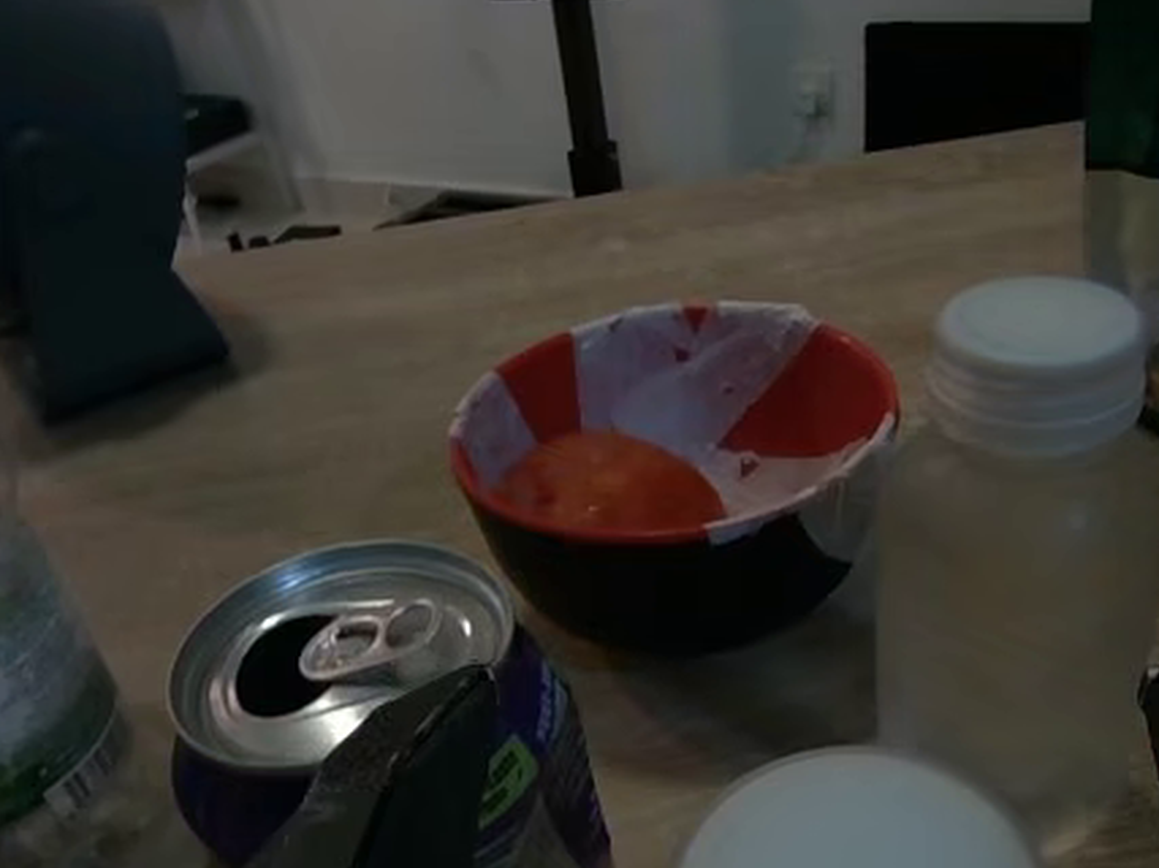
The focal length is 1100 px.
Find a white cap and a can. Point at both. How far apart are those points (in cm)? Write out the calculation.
White cap: at (1043, 356), depth: about 19.0 cm
Can: at (324, 636), depth: about 17.1 cm
Difference in the image plane: about 12.7 cm
Depth difference = 19.0 - 17.1 = 1.9 cm
Distance = sqrt(difference in the image plane^2 + depth difference^2) = sqrt(12.7^2 + 1.9^2) = 12.8 cm
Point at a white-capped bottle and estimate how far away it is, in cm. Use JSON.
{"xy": [1024, 527], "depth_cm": 20.2}
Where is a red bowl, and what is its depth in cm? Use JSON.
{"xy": [753, 391], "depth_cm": 35.0}
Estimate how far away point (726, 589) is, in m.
0.27
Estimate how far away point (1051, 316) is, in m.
0.20
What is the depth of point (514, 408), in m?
0.33
